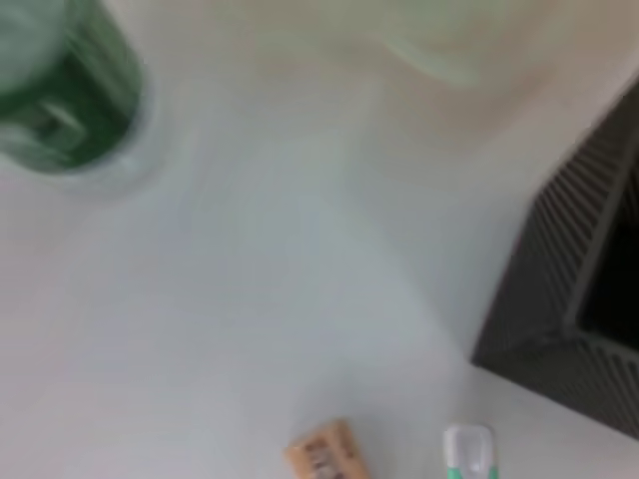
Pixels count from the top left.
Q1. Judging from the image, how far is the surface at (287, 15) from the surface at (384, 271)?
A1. 4.5 inches

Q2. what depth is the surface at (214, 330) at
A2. 8.6 inches

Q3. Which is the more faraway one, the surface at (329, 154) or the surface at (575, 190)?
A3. The surface at (329, 154)

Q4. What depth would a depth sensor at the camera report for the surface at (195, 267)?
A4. 8.8 inches

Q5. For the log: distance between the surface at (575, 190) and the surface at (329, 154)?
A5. 3.9 inches

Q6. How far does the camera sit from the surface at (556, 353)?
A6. 5.5 inches

